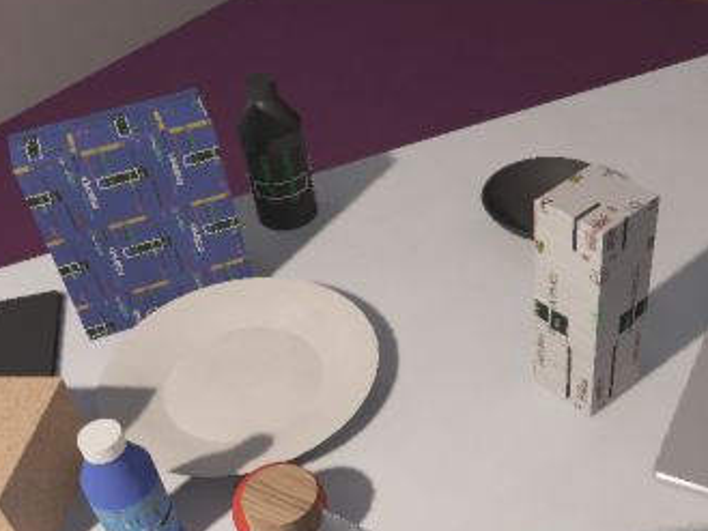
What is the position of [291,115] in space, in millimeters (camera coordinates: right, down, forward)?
(-63, -155, 986)

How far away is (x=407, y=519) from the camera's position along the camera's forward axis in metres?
0.71

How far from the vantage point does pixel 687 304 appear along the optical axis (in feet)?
2.84

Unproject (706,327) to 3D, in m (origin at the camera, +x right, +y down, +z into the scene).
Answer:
(0.329, 0.057, 0.838)

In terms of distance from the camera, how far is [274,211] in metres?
1.03

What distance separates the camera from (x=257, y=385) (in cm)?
85.0

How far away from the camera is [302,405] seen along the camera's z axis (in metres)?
0.82

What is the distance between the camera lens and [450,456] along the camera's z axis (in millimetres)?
759

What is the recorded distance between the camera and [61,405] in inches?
30.01

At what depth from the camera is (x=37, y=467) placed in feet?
2.38
